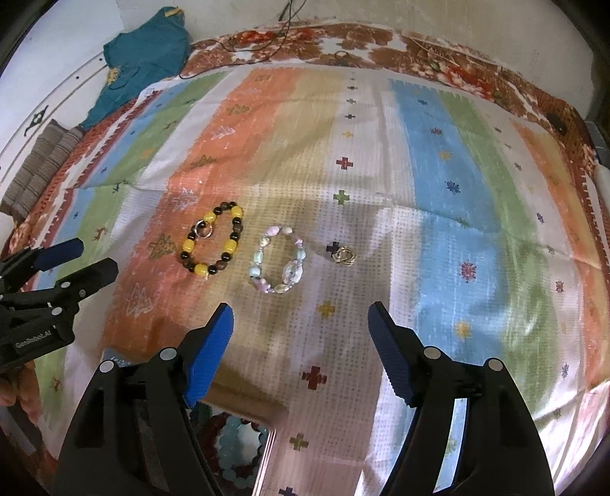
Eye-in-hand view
**Quick one: depth of point (432, 200)? A rough figure will do. Tell me briefly.**
0.23 metres, roughly.

**farther from camera: point (172, 196) than point (329, 356)? True or false?**
True

**Compare the depth of point (418, 390) and point (477, 285). Which is farther? Tell me briefly.**
Farther: point (477, 285)

**Straight-line distance, point (174, 282) to point (423, 261)? A rough figure will do. Tell me briefly.**
roughly 0.25 metres

**I'd like to know the distance between point (477, 285) and point (432, 200). A rough figure will do. Tell me briefly.**
Approximately 0.11 metres.

**Estimate the distance that separates point (418, 390) and point (329, 356). A rough figure will do. Tell me briefly.**
Close to 0.12 metres.

